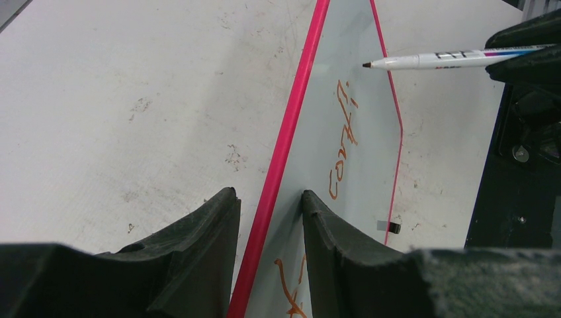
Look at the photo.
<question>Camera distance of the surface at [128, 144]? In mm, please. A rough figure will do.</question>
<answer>368 millimetres</answer>
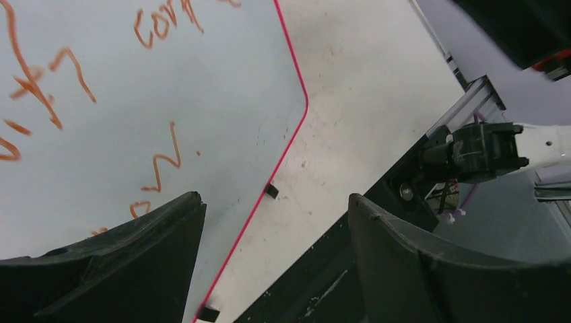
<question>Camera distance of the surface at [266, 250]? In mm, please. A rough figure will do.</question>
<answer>385 millimetres</answer>
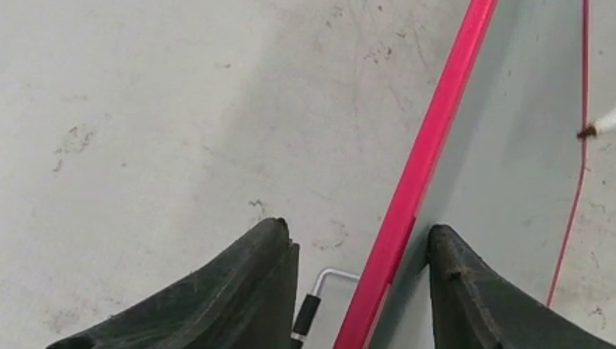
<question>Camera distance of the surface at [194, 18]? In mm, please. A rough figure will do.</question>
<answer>477 millimetres</answer>
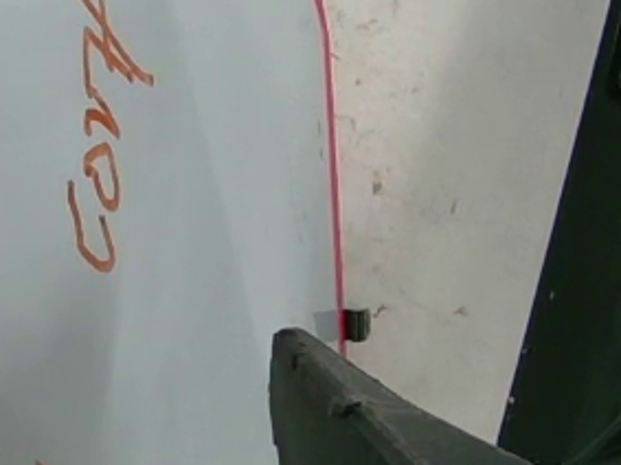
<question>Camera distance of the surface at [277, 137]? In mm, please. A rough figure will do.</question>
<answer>342 millimetres</answer>
